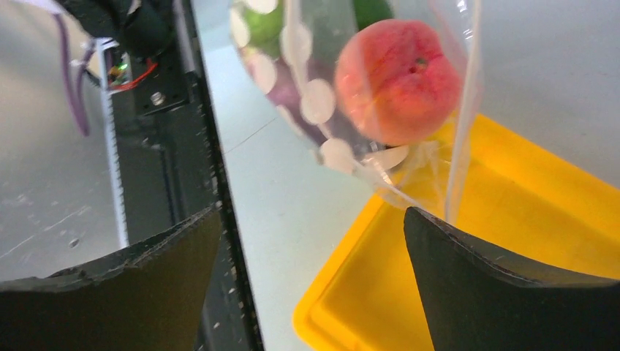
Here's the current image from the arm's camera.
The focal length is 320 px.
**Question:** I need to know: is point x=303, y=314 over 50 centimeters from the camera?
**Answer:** No

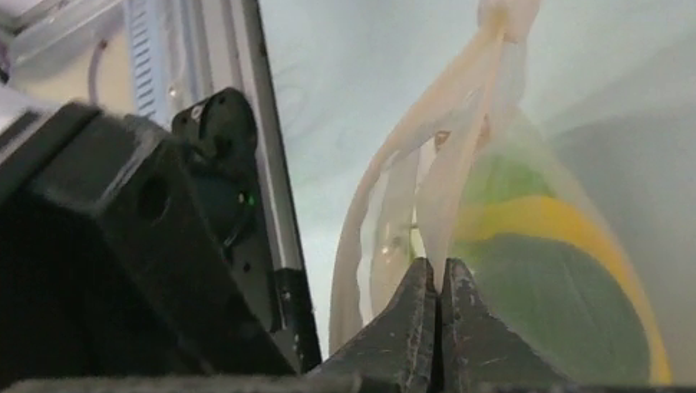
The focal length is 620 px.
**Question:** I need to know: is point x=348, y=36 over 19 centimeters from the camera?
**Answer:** Yes

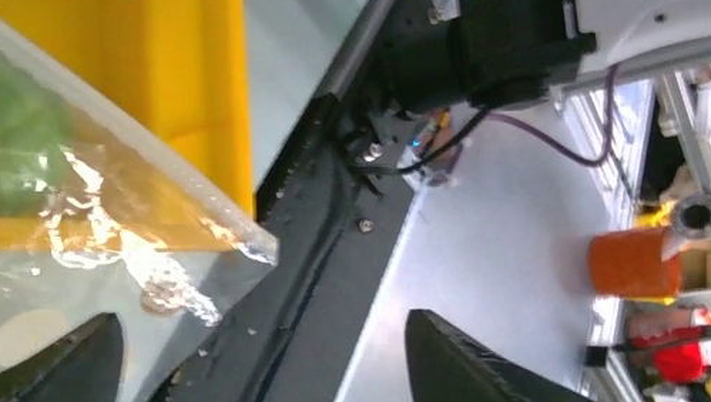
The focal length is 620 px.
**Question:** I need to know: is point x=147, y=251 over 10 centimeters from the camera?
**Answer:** Yes

